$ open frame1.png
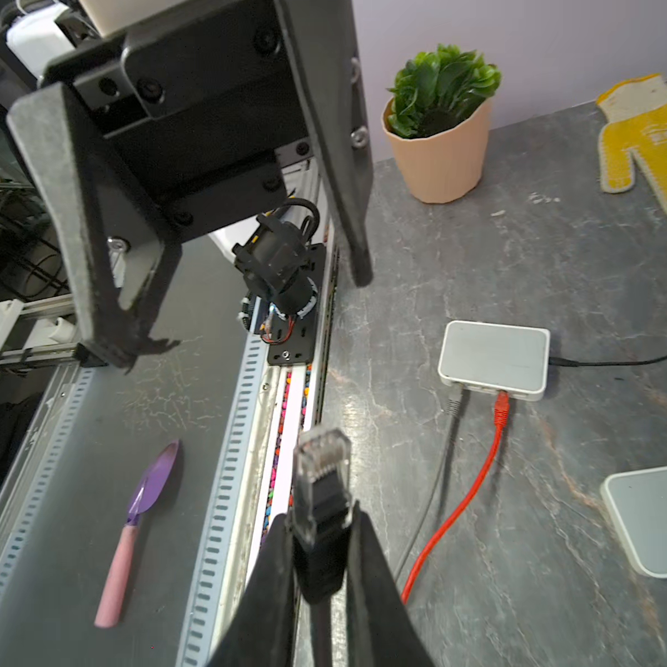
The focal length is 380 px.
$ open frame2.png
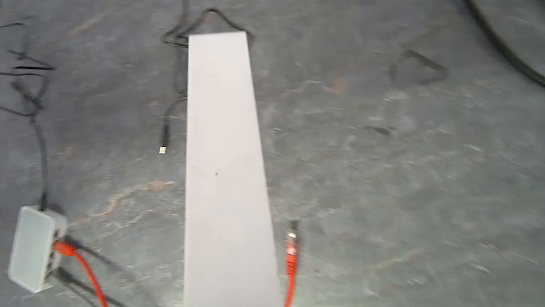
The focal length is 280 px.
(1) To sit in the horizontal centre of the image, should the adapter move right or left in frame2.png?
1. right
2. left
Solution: 1
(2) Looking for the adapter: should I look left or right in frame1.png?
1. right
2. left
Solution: 1
